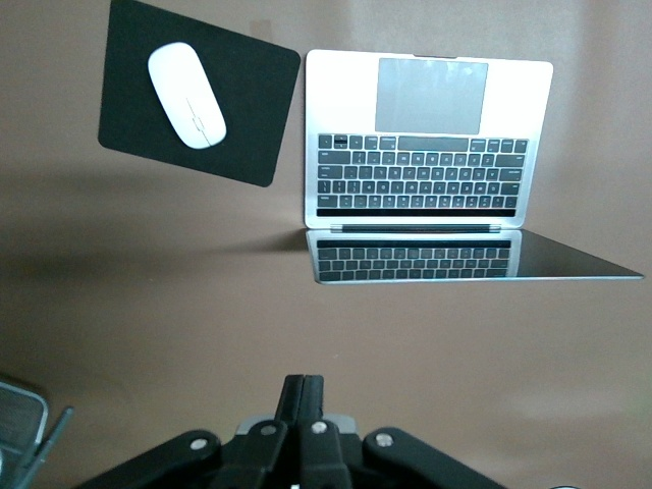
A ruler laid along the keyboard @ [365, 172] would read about 27.1 centimetres.
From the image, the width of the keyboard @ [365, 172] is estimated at 9.1 centimetres.
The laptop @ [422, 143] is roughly 30.1 centimetres across.
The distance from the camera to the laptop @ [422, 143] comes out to 49.2 centimetres.
